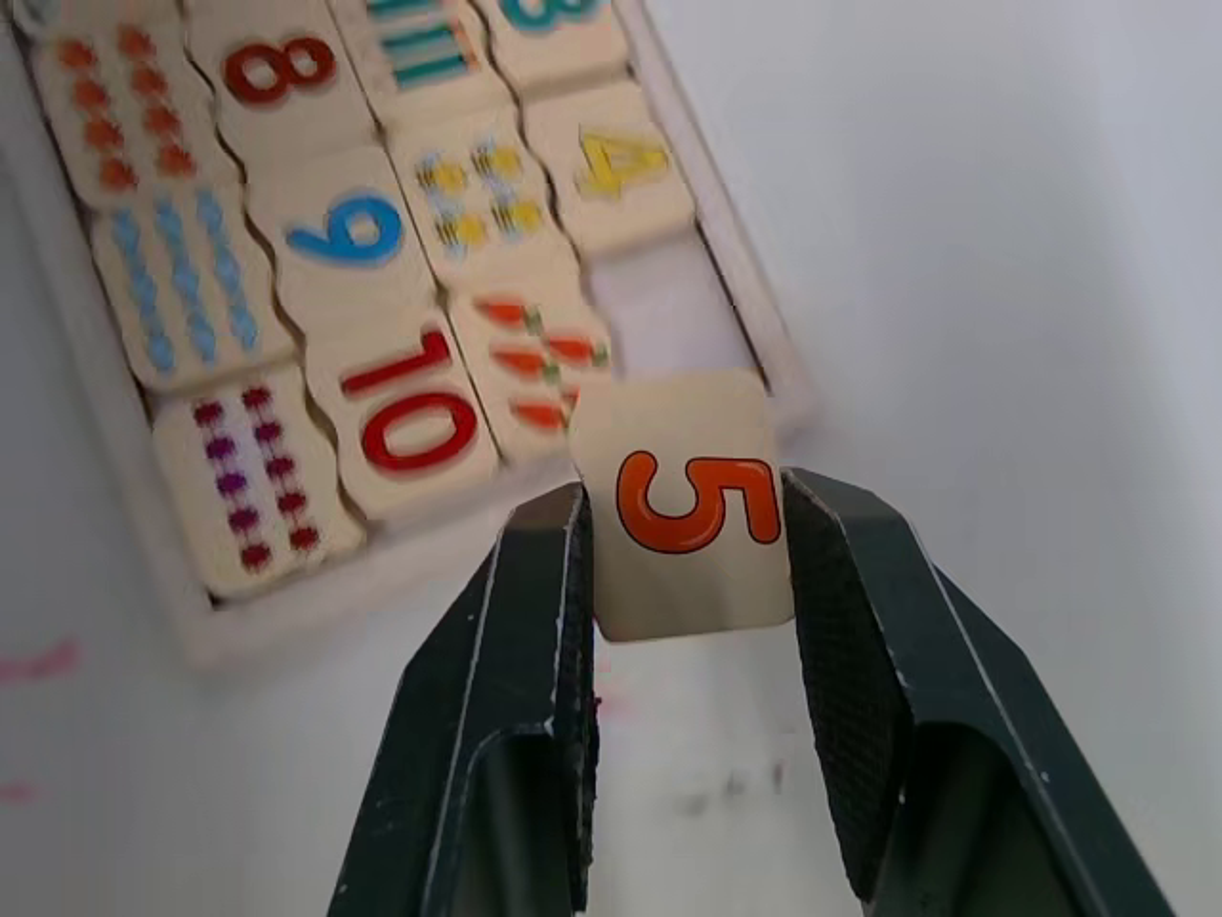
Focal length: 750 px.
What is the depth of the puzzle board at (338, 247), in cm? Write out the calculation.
Real size ≈ 12.9 cm
Endpoints: (72, 349), (688, 114)
Apparent size = √((688 - 72)² + (349 - 114)²) = 659 px
Distance from the camera = focal length × real size / apparent size = 750 × 12.9 / 659 = 14.7 cm
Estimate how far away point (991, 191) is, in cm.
17.1
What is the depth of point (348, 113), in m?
0.15
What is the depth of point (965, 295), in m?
0.17
